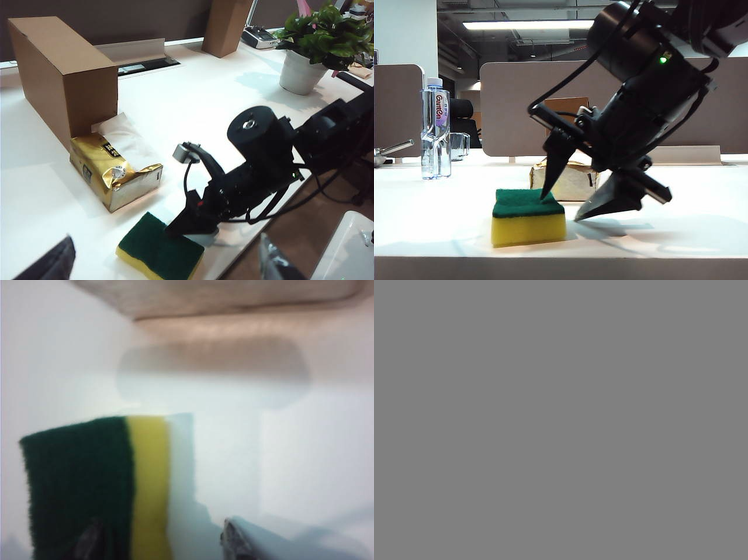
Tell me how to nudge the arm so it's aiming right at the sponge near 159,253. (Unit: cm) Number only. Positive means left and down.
[3.7, 23.0]
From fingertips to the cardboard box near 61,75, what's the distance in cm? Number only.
37.1
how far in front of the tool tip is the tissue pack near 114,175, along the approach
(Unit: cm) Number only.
26.6
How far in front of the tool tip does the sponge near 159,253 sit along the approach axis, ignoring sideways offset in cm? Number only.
17.7
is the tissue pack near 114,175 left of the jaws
Yes
